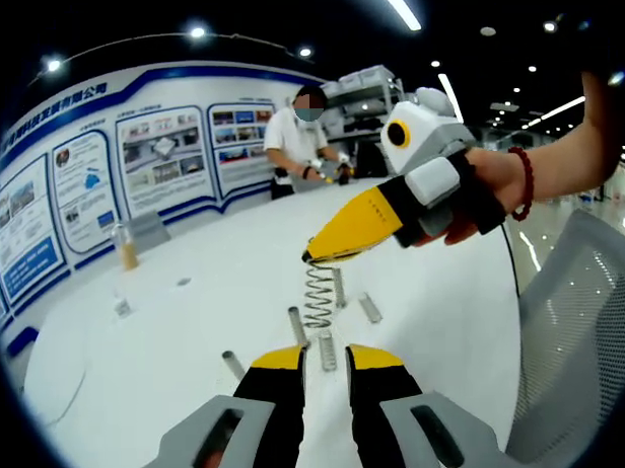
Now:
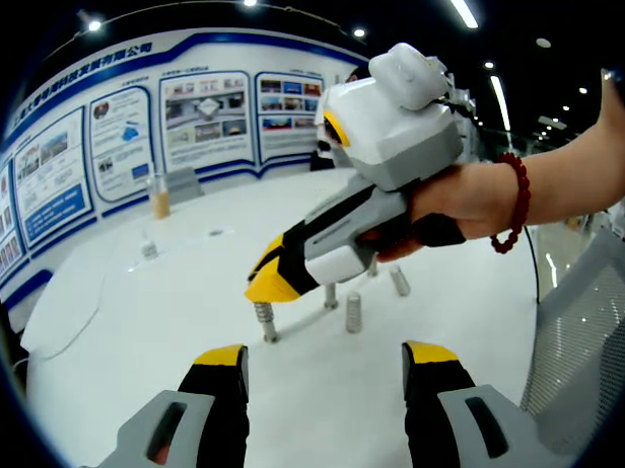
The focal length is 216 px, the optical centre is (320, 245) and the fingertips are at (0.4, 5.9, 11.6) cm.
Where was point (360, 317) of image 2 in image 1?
[334, 354]
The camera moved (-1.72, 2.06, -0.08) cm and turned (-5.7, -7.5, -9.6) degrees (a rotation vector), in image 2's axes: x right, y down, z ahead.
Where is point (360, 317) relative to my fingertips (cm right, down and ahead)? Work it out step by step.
In image 1: (334, 354)
Lens distortion: too large to triangulate
Estimated depth ≈ 22.2 cm
Right of the camera ≈ 4.3 cm
Down from the camera ≈ 7.9 cm
From the fingertips = (right, down, depth) - fingertips = (4.3, 7.9, 22.2) - (0.4, 5.9, 11.6) = (3.9, 2.0, 10.6) cm
Is that point where the fingertips would close? no
